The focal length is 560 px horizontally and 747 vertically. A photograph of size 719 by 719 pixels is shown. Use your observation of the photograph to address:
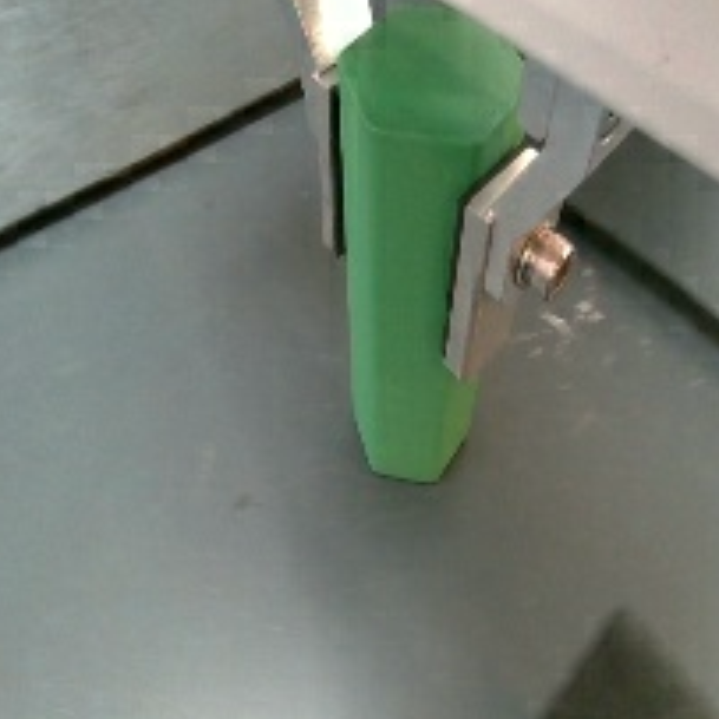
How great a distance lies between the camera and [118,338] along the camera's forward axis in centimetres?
22.0

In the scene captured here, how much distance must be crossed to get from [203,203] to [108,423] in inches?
3.86

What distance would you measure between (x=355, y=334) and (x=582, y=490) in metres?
0.086

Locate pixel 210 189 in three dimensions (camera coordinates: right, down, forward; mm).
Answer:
(-71, -61, 270)

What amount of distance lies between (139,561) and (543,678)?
12.3 centimetres

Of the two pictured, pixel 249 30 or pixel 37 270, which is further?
pixel 249 30

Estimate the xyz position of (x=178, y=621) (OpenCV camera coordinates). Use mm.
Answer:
(-53, 58, 161)

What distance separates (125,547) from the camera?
0.174m

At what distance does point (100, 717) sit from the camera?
14.8 cm

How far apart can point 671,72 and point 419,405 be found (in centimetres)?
10.5

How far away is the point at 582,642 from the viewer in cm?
15.4

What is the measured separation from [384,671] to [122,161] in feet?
0.701

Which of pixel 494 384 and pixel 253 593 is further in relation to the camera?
pixel 494 384

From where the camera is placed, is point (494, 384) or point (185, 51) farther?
point (185, 51)

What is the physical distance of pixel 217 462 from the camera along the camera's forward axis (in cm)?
19.0

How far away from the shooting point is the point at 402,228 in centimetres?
12.8

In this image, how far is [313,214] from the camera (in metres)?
0.258

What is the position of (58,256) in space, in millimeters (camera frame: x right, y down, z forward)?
(-132, -34, 247)

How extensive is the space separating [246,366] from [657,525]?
0.148 meters

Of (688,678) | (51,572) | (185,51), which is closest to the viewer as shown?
(688,678)

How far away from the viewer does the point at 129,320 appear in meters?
0.225

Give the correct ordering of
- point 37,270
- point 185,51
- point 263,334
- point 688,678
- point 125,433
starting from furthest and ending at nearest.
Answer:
1. point 185,51
2. point 37,270
3. point 263,334
4. point 125,433
5. point 688,678

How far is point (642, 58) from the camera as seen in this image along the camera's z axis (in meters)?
0.066
